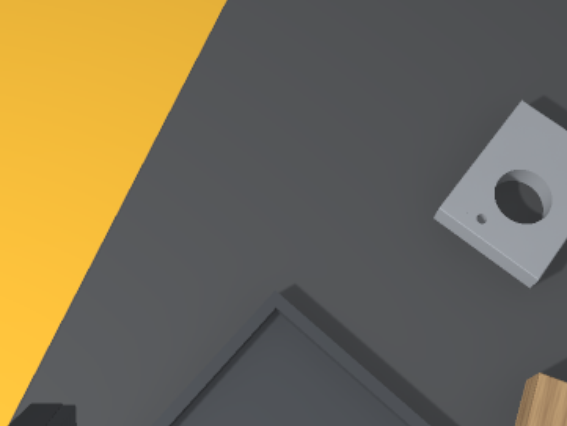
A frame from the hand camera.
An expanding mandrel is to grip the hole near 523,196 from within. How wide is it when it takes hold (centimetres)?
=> 3.4
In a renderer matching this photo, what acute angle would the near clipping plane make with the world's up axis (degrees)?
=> 70
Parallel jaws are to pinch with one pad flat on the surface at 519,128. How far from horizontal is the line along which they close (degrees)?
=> 90
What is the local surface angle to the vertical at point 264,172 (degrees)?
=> 90
